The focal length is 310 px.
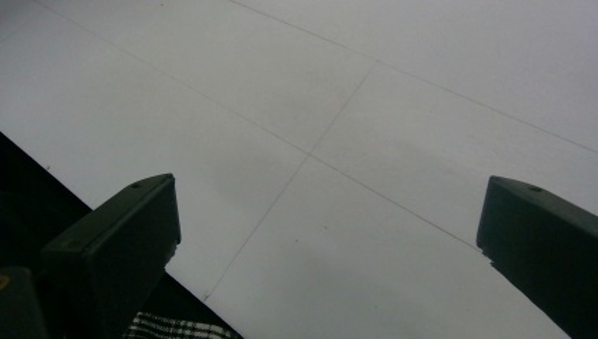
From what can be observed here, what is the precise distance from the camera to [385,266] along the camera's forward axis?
0.174 m

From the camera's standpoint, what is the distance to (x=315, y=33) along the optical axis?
0.249 m

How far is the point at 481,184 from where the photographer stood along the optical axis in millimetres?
187

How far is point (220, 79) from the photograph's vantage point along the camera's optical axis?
23.9 centimetres

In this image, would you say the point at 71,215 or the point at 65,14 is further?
the point at 65,14

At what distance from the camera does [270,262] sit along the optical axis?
0.181 meters

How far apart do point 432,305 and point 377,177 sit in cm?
7.8

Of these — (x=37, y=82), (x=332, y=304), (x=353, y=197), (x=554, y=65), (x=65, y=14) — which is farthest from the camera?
(x=65, y=14)

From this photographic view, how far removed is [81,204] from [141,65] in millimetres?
120

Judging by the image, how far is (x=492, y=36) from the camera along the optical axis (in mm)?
231

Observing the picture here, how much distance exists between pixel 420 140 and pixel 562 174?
0.276ft

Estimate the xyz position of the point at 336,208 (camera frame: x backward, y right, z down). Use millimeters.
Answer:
(-190, 23, 24)

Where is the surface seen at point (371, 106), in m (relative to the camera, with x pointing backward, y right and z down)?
(-0.217, 0.052, -0.044)

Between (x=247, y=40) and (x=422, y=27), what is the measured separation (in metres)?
0.141

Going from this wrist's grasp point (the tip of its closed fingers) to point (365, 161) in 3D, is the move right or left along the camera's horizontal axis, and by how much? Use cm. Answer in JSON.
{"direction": "right", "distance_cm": 3.5}

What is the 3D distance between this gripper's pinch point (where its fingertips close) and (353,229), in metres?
0.081

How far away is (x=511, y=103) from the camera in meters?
0.207

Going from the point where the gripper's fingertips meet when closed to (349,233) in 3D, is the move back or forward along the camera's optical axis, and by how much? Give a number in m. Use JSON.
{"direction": "forward", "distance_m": 0.071}

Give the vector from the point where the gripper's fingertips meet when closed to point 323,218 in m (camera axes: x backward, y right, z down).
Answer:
(-0.076, 0.007, 0.024)

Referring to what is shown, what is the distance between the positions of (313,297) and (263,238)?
4.5 cm

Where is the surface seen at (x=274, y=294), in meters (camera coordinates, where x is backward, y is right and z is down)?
(-0.174, -0.014, 0.071)

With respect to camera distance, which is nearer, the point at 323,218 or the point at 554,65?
the point at 323,218

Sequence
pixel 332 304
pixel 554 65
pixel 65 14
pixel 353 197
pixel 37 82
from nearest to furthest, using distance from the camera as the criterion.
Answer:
pixel 332 304 → pixel 353 197 → pixel 554 65 → pixel 37 82 → pixel 65 14

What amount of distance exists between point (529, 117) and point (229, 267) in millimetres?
216

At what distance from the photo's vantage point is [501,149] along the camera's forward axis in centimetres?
19.5

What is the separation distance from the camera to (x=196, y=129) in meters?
0.223

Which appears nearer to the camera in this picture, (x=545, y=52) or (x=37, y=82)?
(x=545, y=52)
